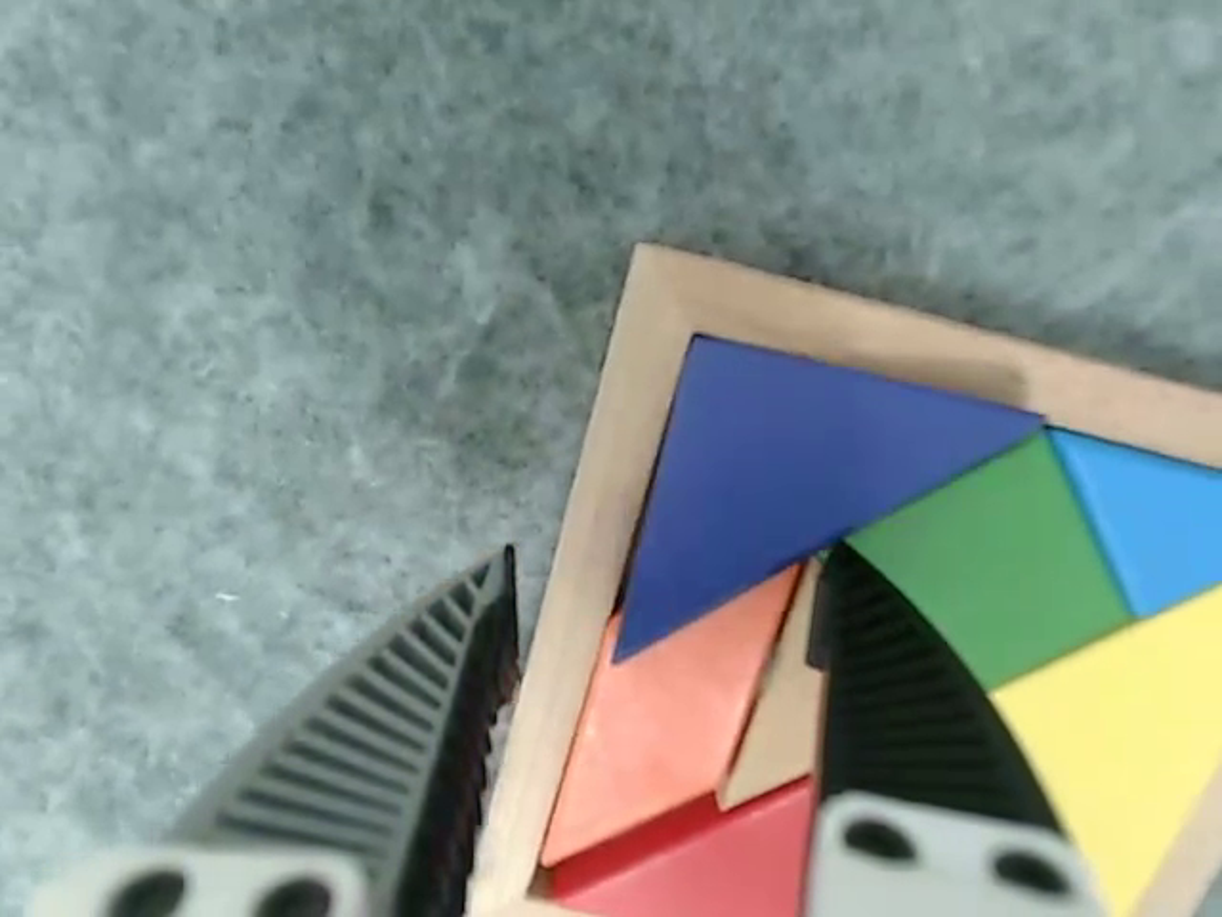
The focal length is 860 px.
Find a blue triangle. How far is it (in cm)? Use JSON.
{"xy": [787, 449], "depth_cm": 12.5}
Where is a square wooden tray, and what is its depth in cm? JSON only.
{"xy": [680, 295], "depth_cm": 11.9}
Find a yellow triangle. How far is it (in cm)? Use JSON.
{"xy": [1117, 730], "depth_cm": 13.5}
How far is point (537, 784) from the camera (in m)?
0.146
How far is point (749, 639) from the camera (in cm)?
13.5
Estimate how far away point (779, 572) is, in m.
0.131
